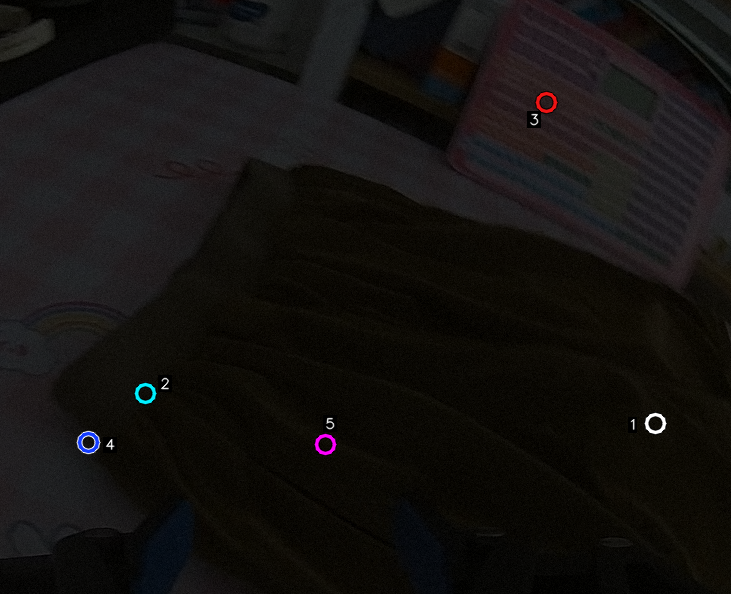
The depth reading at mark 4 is 21 cm.
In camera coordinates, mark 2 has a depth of 21 cm.
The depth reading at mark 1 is 31 cm.
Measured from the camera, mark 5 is 22 cm away.
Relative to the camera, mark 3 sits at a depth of 55 cm.
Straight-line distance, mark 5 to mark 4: 10 cm.
